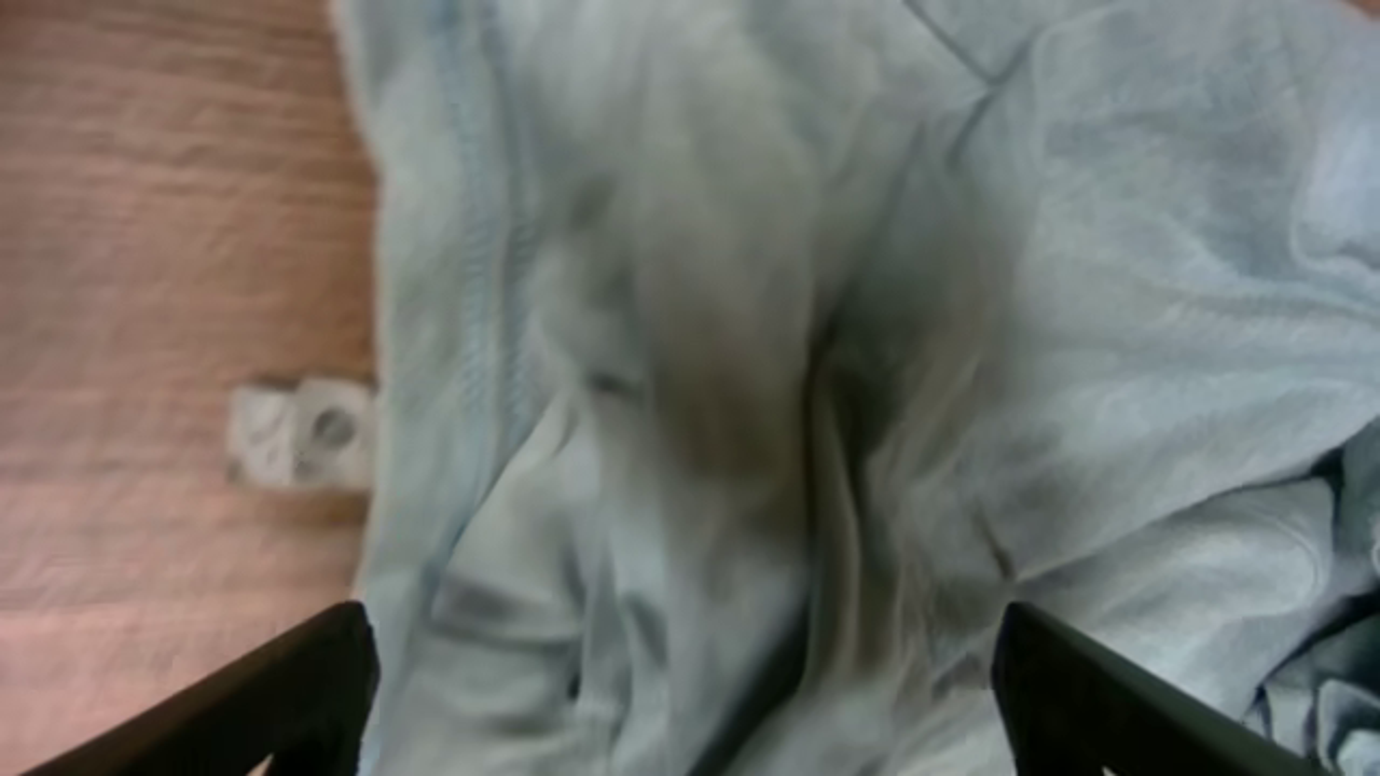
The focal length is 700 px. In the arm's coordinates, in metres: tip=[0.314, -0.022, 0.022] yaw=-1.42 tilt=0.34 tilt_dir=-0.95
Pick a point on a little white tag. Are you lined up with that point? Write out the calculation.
Little white tag: at (302, 432)
Going straight down, the gripper lands at: (644, 552)
Offset right in the image ≈ -0.050 m
Offset up in the image ≈ 0.022 m
Image right, in the arm's axes = (cos(yaw), sin(yaw)) = (cos(-1.42), sin(-1.42)) = (0.150, -0.989)
Image up, in the arm's axes = (-sin(yaw), cos(yaw)) = (0.989, 0.150)
Move = offset right · image right + offset up · image up = -0.050 · (0.150, -0.989) + 0.022 · (0.989, 0.150) = (0.014, 0.053) m
Target = tip + move = (0.314, -0.022) + (0.014, 0.053) = (0.328, 0.031) m
Distance to move = √(0.014² + 0.053²) = 0.055 m
Lined up (within 0.02 m)? 0.055 ≥ 0.02, so no
